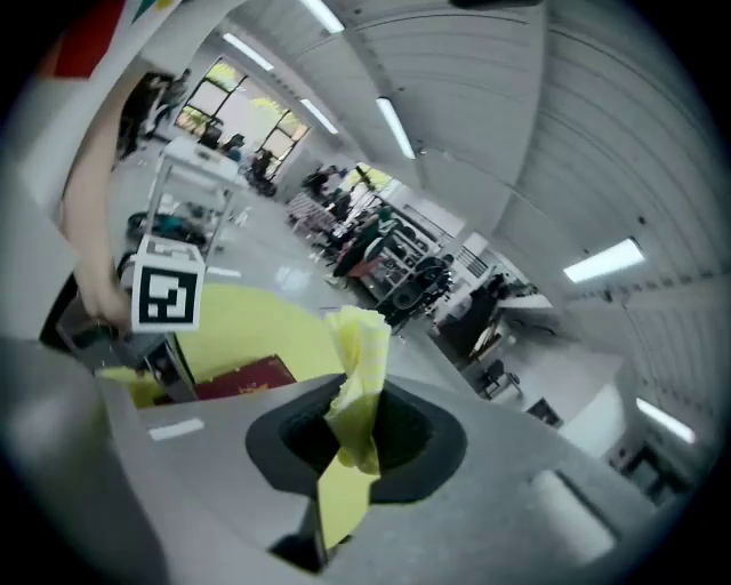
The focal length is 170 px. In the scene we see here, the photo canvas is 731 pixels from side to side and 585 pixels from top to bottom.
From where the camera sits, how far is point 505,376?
309.2 cm

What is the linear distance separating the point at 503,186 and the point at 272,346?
108.51 inches

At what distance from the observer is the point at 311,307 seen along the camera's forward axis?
1.89m

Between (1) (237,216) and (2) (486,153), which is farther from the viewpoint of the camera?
(1) (237,216)

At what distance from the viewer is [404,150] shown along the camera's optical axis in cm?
230.4

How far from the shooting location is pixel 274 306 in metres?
0.46

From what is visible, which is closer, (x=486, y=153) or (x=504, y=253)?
(x=486, y=153)

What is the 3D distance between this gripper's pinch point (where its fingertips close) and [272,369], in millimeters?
248

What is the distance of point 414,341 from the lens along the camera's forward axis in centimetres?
332.3

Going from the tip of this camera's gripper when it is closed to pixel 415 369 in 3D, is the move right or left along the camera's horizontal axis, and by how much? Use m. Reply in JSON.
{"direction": "right", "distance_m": 0.824}

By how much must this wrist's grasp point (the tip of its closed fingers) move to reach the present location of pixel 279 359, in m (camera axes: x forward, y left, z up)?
(0.197, 0.155, -0.085)

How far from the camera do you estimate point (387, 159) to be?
11.930 feet

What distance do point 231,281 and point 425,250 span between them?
10.157 feet

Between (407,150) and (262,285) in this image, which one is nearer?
(262,285)

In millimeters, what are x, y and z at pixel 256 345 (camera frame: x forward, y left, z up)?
(336, 233, -126)

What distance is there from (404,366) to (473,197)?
10.229ft

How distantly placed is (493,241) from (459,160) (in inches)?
69.73

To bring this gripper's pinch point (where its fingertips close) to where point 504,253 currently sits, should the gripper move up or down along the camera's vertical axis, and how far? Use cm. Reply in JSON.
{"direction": "up", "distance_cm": 75.4}

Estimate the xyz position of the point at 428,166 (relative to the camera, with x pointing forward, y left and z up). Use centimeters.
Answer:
(282.5, -131.1, 240.1)

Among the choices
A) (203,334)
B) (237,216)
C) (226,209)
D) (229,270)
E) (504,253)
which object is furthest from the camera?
(504,253)

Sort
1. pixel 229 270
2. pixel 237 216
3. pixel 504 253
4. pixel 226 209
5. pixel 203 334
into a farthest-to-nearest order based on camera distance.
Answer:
pixel 504 253 → pixel 237 216 → pixel 229 270 → pixel 226 209 → pixel 203 334

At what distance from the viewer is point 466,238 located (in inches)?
123.48

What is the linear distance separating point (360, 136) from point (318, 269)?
348.3cm

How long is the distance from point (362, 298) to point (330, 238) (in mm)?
1449

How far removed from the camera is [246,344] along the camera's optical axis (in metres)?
0.32

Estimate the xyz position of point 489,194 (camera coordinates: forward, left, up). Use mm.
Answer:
(2167, -2031, 1498)

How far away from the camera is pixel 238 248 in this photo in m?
1.71
